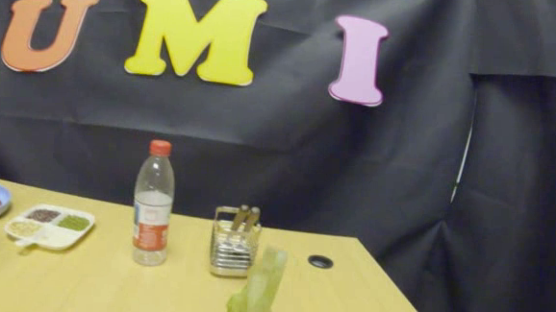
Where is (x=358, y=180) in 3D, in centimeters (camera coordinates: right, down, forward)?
(24.2, 7.9, 91.0)

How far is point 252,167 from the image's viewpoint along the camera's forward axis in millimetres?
855

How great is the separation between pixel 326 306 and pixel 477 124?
80.9 cm

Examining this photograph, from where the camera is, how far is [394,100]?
2.903 ft

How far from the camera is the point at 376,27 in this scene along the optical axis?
83.8 centimetres

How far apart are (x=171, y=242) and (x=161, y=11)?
70.9 cm

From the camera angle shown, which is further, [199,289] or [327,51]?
[327,51]

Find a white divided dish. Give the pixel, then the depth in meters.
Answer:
(49,226), 0.460 meters

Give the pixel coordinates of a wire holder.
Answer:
(233,241)

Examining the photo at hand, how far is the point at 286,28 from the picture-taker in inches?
32.02

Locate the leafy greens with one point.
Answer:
[257,297]

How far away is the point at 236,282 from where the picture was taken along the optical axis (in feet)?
1.53

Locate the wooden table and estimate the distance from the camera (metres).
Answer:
[132, 297], 0.362 metres

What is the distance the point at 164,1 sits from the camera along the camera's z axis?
738 millimetres

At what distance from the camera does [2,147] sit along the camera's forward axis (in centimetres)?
66.0

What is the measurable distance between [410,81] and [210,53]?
0.60 m

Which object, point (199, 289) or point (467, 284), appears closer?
point (199, 289)

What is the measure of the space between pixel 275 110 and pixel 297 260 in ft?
1.51

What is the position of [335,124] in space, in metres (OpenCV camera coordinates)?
(0.163, -0.106, 0.873)

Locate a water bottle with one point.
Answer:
(152, 205)

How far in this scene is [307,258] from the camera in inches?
23.68
